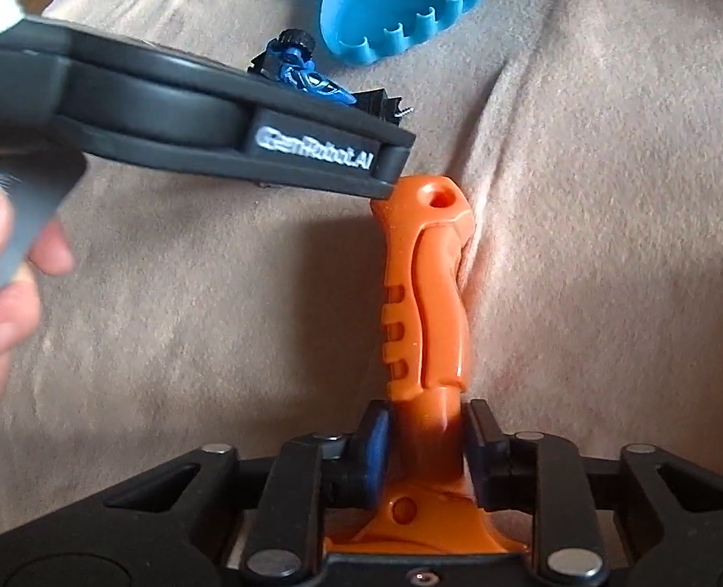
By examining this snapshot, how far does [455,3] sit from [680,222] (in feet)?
0.454

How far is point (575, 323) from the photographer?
163 millimetres

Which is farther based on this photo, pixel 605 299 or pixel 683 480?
pixel 605 299

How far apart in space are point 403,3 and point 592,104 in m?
0.111

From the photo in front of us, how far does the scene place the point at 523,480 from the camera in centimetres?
9.3

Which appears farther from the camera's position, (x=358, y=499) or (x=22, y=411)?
(x=22, y=411)

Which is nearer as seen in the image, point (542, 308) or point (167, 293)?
point (542, 308)

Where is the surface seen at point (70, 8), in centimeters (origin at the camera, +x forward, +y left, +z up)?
(37.6, 29.2, 26.9)

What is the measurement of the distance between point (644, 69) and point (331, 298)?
16.9 centimetres

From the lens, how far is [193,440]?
19.4 cm

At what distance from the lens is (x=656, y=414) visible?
5.69 inches

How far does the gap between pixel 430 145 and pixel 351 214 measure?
0.043 m

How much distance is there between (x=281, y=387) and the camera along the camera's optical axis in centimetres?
18.9

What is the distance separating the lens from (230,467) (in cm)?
8.7

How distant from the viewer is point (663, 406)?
0.145 metres

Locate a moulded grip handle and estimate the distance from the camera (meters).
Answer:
(426,292), 0.132 meters

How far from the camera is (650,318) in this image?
6.10 inches

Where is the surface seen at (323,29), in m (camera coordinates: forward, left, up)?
(0.228, 0.022, 0.130)
